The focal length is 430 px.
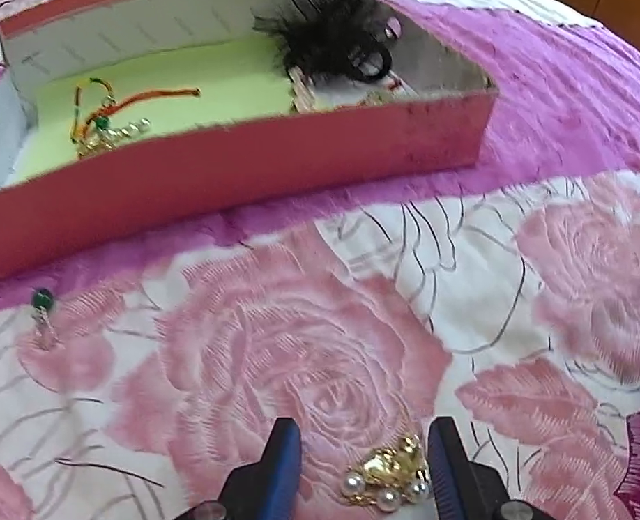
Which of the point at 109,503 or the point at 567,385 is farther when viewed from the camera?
the point at 567,385

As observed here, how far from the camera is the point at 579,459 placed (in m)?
0.119

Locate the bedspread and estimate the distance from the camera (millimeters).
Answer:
(576, 113), 308 millimeters

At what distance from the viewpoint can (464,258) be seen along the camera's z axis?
18.5 centimetres

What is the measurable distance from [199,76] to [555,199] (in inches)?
9.72

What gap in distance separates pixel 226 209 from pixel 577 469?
18.0 cm

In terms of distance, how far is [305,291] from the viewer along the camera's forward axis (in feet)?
0.549

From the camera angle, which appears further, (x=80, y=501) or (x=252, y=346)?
(x=252, y=346)

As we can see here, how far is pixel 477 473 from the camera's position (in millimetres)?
84

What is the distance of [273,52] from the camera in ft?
0.949

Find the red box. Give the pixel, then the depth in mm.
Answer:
(228, 190), 184 mm

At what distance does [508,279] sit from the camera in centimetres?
17.8

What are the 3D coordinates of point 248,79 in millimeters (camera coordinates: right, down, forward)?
(-52, -128, 281)

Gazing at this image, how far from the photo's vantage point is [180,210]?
0.594 ft

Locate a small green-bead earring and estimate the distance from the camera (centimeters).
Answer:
(43, 310), 15.1 centimeters

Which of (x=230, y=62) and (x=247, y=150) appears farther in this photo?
(x=230, y=62)

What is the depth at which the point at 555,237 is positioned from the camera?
0.201 m

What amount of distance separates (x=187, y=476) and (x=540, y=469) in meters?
0.117

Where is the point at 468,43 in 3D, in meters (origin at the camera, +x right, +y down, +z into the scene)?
(0.147, -0.234, 0.391)

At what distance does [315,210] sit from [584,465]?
155 mm
